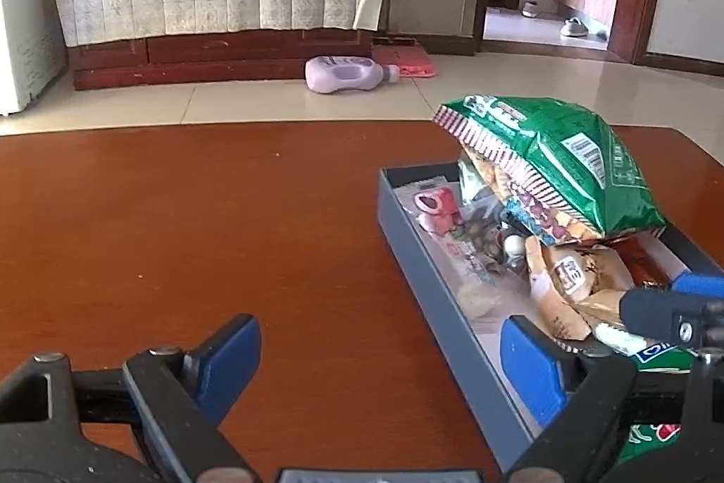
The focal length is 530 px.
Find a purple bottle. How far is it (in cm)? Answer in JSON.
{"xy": [347, 73], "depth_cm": 181.5}
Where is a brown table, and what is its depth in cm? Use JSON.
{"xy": [102, 240], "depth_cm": 33.6}
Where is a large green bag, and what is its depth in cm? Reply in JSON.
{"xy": [559, 161], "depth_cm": 25.2}
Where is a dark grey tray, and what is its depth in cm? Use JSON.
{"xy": [432, 254], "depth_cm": 30.0}
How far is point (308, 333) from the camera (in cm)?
28.3
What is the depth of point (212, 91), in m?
1.828
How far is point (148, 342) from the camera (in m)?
0.264
